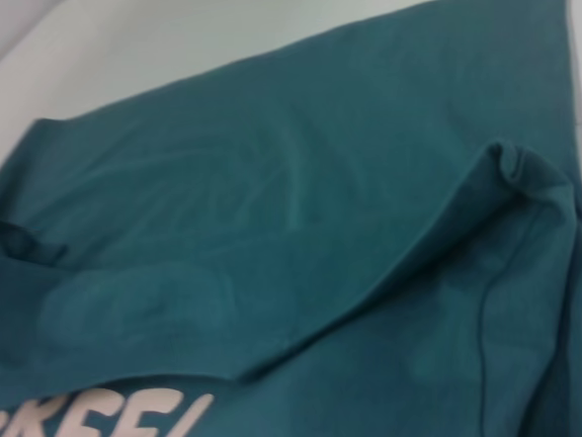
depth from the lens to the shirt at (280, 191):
0.403 m.
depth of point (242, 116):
0.503 m.
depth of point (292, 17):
0.609 m.
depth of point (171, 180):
0.478 m.
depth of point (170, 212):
0.446 m.
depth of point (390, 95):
0.426 m.
